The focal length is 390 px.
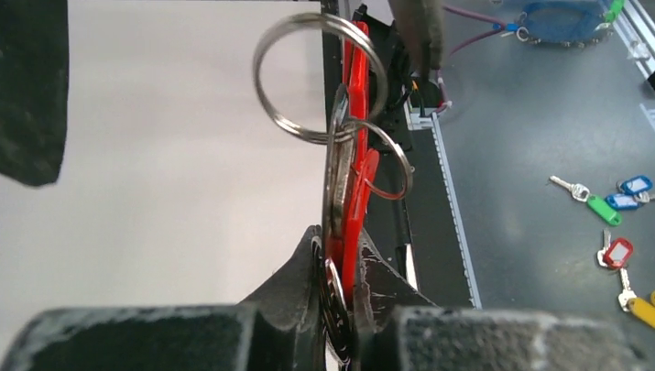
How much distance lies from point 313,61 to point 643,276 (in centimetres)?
53.6

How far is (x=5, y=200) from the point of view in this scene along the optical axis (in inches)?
19.55

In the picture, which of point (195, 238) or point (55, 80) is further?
point (195, 238)

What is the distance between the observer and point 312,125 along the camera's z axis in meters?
0.57

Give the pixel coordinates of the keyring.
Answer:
[361,194]

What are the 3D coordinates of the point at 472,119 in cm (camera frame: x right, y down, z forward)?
(21.4, -9.7, 57.3)

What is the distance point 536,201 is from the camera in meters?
0.50

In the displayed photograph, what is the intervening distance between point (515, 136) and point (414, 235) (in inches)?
9.04

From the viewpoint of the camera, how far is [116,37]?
2.146 feet

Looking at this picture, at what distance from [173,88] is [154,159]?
0.13 metres

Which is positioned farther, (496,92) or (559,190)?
(496,92)

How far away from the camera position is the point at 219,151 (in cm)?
53.9

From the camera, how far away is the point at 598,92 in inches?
23.97

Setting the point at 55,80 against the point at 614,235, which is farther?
the point at 614,235

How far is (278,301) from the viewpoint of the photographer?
8.0 centimetres

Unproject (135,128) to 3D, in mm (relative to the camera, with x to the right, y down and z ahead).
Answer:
(-268, -79, 557)

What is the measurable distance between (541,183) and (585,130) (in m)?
0.13

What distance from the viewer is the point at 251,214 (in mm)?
491
